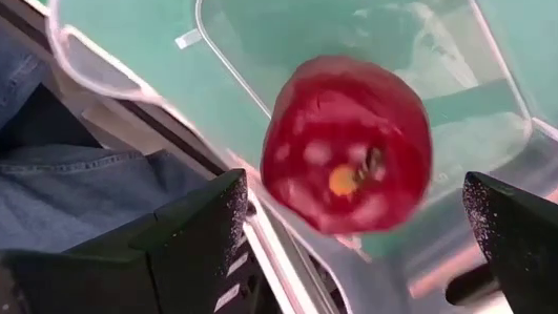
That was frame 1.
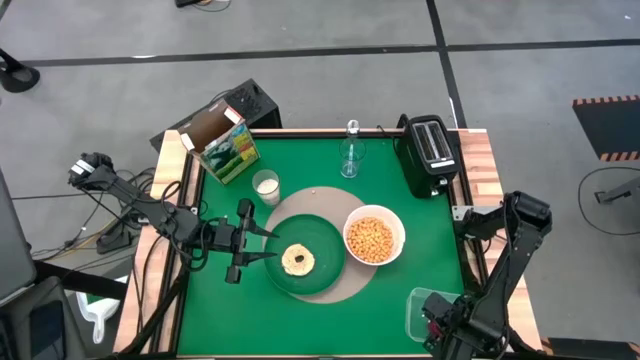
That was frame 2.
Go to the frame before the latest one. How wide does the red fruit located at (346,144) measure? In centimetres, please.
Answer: roughly 5.7 cm
